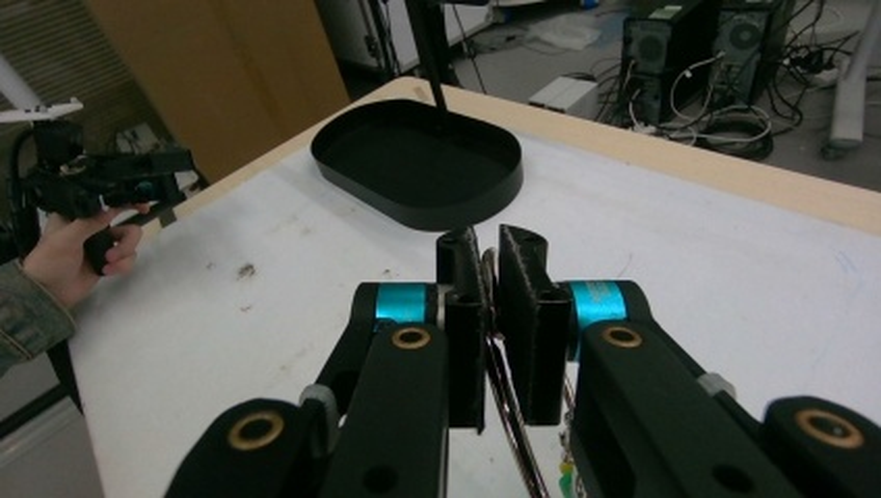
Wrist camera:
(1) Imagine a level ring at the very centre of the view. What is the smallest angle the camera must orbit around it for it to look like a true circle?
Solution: 48°
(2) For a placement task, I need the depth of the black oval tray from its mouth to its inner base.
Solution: 2.7 centimeters
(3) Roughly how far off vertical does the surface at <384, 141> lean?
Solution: 88°
